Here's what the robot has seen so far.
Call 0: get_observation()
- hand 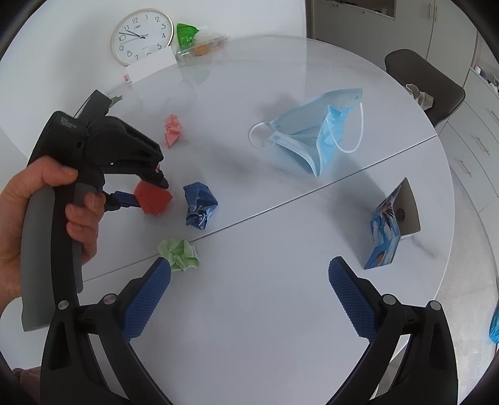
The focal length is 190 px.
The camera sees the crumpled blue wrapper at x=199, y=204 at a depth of 20.7 cm.
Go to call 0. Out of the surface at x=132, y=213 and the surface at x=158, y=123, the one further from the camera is the surface at x=158, y=123.
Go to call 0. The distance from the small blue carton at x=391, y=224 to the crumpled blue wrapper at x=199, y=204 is 20.2 cm.
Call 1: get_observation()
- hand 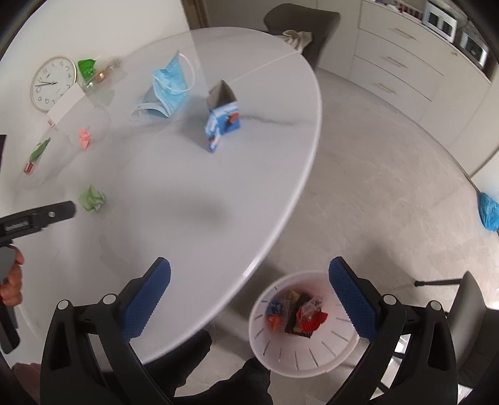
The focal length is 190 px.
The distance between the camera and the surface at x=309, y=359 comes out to 34.3 cm.
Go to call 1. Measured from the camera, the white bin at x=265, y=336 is 41.7 cm away.
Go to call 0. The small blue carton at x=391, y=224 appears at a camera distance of 14.9 cm.
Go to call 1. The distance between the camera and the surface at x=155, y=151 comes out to 25.5 cm.
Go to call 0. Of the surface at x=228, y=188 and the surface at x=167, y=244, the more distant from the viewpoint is the surface at x=228, y=188.
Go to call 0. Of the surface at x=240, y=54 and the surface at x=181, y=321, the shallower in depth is the surface at x=181, y=321.
